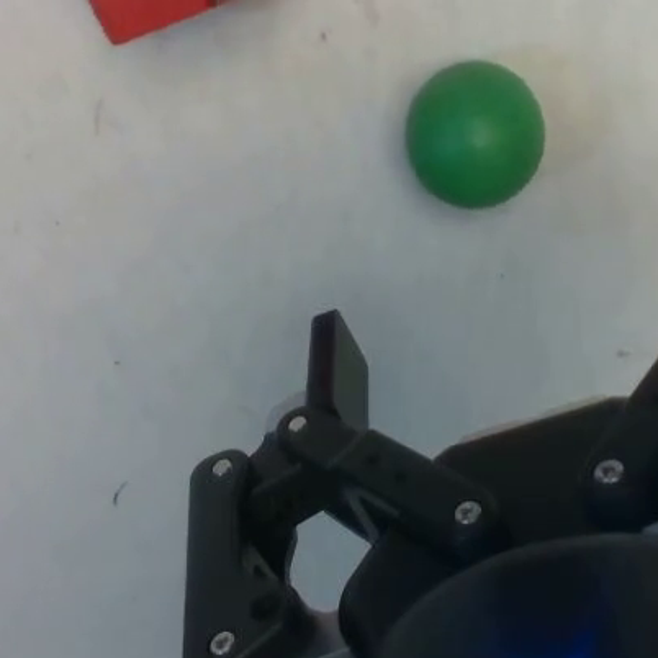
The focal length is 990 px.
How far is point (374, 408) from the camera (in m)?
0.408
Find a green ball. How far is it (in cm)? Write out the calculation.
Position in the image: (475, 135)
Edge pixels: (474, 61), (474, 208)
Size in the image = 208 - 61 = 147 px
True size ≈ 4.3 cm
Depth = focal length · true size / size in the image = 990 · 4.3 / 147 = 29.0 cm
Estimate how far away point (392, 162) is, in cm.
34.2
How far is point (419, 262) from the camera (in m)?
0.366
